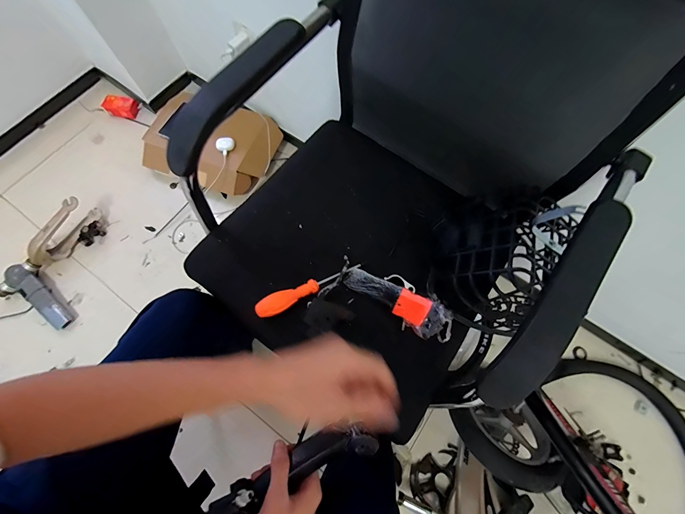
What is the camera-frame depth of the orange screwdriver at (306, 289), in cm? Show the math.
Edge pixels: (255, 313), (347, 267)
Real span across the line of sight ≈ 17.2 cm
Apparent span = √((347 − 255)² + (313 − 267)²) = 103 px
Focal length ≈ 300 px
Depth = focal length × real span ÷ apparent span = 300 × 17.2 ÷ 103 = 50.1 cm
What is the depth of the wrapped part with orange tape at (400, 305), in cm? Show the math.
Edge pixels: (351, 267), (442, 329)
Real span across the line of sight ≈ 17.7 cm
Apparent span = √((442 − 351)² + (329 − 267)²) = 110 px
Depth = focal length × real span ÷ apparent span = 300 × 17.7 ÷ 110 = 48.3 cm
